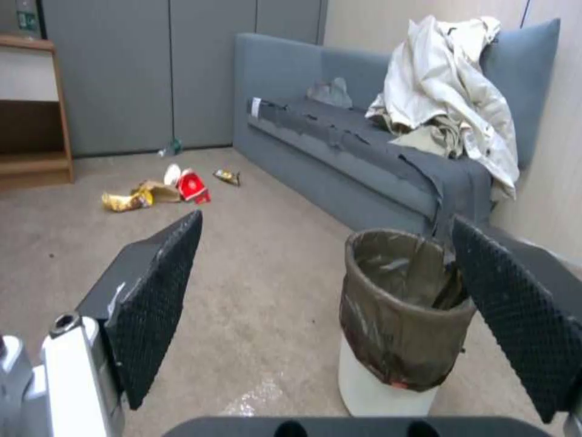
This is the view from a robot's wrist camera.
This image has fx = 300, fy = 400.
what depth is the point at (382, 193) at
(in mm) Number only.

1124

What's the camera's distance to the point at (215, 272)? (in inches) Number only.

35.9

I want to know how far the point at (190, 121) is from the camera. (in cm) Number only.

179.1

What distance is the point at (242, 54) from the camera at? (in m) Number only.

1.739

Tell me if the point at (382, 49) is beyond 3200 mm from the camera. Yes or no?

No.

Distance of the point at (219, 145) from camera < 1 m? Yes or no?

No.

